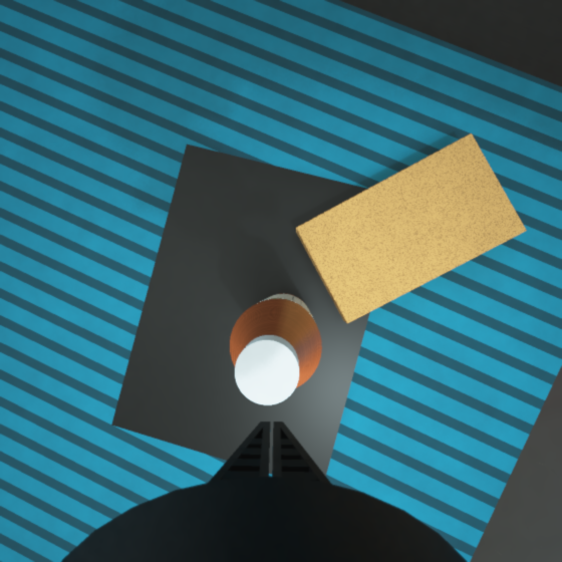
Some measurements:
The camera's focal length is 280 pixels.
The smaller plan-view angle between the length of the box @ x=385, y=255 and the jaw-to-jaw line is 29 degrees.
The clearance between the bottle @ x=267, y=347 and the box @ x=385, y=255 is 28 millimeters.
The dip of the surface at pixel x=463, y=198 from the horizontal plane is 0 degrees.
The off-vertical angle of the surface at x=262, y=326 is 26 degrees.
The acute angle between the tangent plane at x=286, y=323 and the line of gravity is 26 degrees.
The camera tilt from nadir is 3 degrees.
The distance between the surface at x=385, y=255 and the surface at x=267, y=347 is 196 millimeters.
